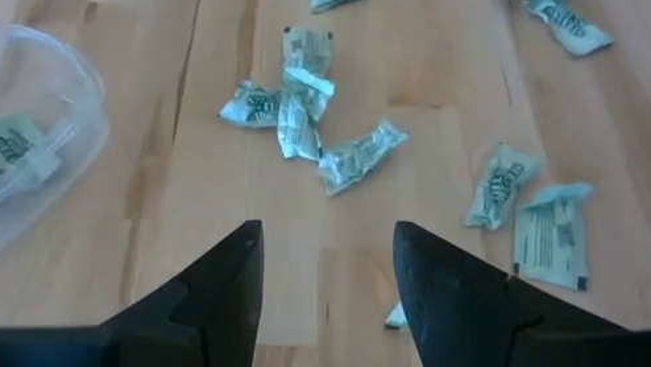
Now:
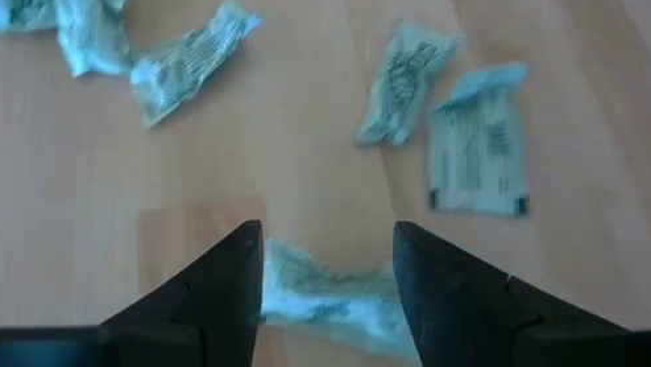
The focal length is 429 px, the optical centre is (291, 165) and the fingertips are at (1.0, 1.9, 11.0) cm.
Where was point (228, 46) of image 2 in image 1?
[385, 151]
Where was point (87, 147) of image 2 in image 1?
[290, 204]
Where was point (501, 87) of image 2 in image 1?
[570, 199]
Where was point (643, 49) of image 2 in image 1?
out of view
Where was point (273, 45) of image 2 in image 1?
[413, 153]
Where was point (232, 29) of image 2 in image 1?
[389, 141]
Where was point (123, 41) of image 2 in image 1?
[317, 140]
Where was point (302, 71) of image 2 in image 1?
[430, 172]
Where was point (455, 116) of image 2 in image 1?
[535, 215]
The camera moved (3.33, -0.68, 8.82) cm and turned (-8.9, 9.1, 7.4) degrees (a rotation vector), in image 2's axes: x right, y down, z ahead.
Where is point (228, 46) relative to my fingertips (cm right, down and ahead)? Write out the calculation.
Match in image 1: (385, 151)
Lens distortion: small
Without the rotation = (385, 151) rotated by (8.9, -9.1, -7.4) degrees = (310, 77)
Parallax in x = 310 - 228 = 82 px
Pixels from centre = 310 - 291 = 19 px
Depth = (focal length · move right - pixels from centre · move ahead) / parallax = (429 · 3.33 - 19 · 8.82) / 82 = (1428.57 - 167.58) / 82 = 1260.99 / 82 = 15.4 cm
Right of the camera = (x - centre x) · depth / focal length = (228 - 291) · 15.4 / 429 = -2.3 cm
Down from the camera = (y - centre y) · depth / focal length = (46 - 165) · 15.4 / 429 = -4.3 cm
Offset = (right, down, depth) - fingertips = (-2.3, -4.3, 15.4) - (1.0, 1.9, 11.0) = (-3.3, -6.2, 4.4) cm
Would the fingertips close on that exact spot? no
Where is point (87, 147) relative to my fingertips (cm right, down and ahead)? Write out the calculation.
Match in image 1: (290, 204)
Lens distortion: small
Without the rotation = (290, 204) rotated by (8.9, -9.1, -7.4) degrees = (222, 142)
Parallax in x = 222 - 87 = 135 px
Pixels from centre = 222 - 291 = -69 px
Depth = (focal length · move right - pixels from centre · move ahead) / parallax = (429 · 3.33 - (-69) · 8.82) / 135 = (1428.57 - (-608.58)) / 135 = 2037.15 / 135 = 15.1 cm
Right of the camera = (x - centre x) · depth / focal length = (87 - 291) · 15.1 / 429 = -7.2 cm
Down from the camera = (y - centre y) · depth / focal length = (147 - 165) · 15.1 / 429 = -0.6 cm
Offset = (right, down, depth) - fingertips = (-7.2, -0.6, 15.1) - (1.0, 1.9, 11.0) = (-8.2, -2.5, 4.1) cm
Would the fingertips close on that exact spot? no
